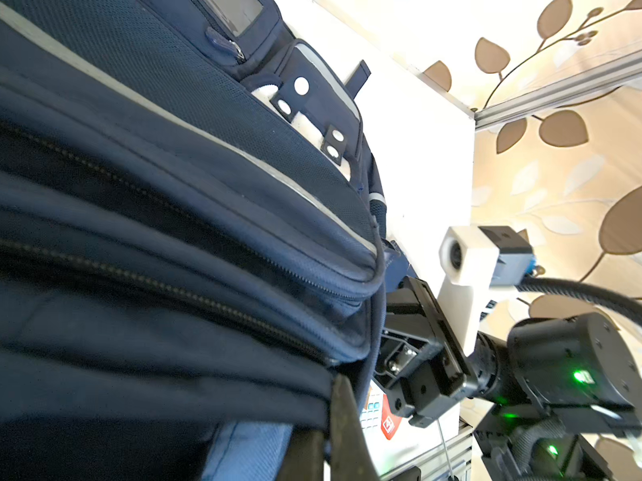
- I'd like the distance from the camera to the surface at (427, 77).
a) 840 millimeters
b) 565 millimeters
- b) 565 millimeters
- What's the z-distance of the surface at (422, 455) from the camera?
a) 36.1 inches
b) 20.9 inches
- b) 20.9 inches
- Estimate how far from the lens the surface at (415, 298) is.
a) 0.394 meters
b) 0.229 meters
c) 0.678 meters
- b) 0.229 meters
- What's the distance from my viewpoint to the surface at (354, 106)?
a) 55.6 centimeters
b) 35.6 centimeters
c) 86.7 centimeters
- b) 35.6 centimeters
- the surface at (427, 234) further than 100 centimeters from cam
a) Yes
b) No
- b) No
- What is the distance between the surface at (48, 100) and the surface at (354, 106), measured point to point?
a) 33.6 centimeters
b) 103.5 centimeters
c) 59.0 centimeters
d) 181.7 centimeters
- a) 33.6 centimeters
